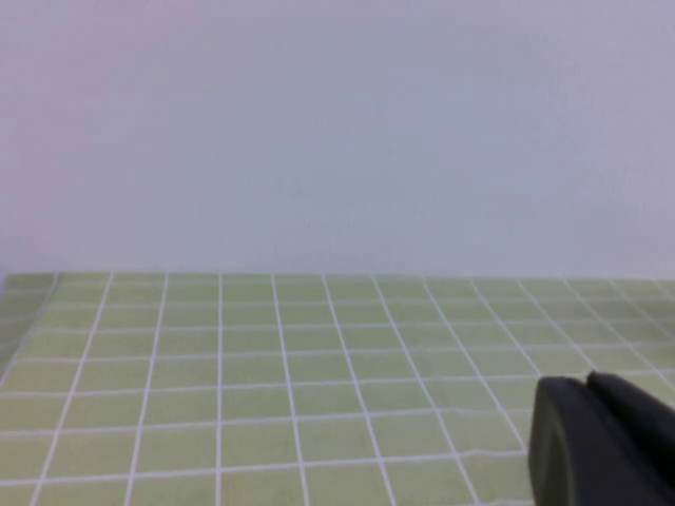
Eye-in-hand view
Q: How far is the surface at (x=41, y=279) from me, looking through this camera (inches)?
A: 23.0 in.
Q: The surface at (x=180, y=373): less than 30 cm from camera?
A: Nope.
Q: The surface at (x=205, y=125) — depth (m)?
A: 0.555 m.
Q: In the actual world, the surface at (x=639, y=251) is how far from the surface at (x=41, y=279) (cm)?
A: 59.1 cm.
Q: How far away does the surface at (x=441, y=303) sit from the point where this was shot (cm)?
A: 61.5 cm.
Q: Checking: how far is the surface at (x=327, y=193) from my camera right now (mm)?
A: 600 mm.
